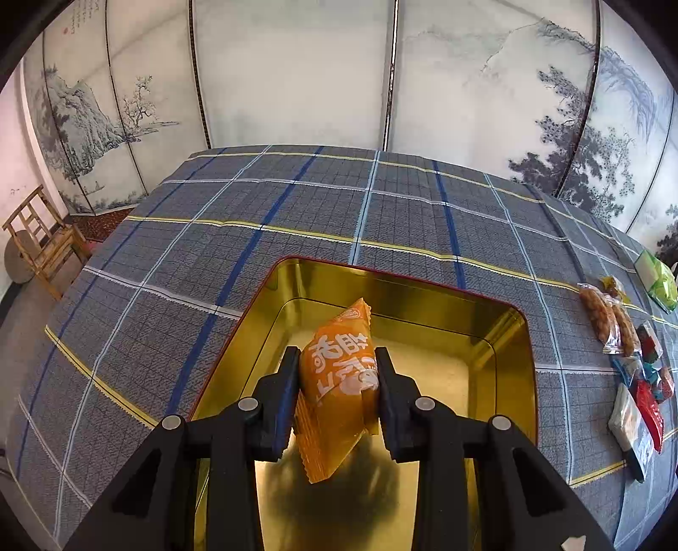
Input: For this image, is the orange snack packet near (339, 381) less than 200 millimetres away from the camera? Write 1 for yes and 0 for no.
Output: 1
Input: Is the open gold tin near (504, 339) at less than 100 millimetres from the camera? Write 1 for yes and 0 for no.
Output: 0
Input: Tell me the distance between the orange snack packet near (339, 381) and point (311, 108). No need to be exact. Don't use digits.
Output: six hundred twenty-seven millimetres
Input: Need depth of point (320, 505) from the camera. No need to be exact. Don't use digits.
Output: one hundred fifteen millimetres
Input: how far away is the open gold tin near (504, 339) from point (504, 371)
No need to be exact. Don't use digits.
Output: twenty-four millimetres
Input: Is point (240, 353) farther from the camera than point (311, 108), or is it the other way around?
Output: point (311, 108)
Input: which of point (241, 322) and point (150, 223) does the camera see from farther away
Output: point (150, 223)
Input: Calculate the distance from point (241, 322) to point (150, 223). No need to be exact. Don't use digits.
Output: two hundred eighty-six millimetres
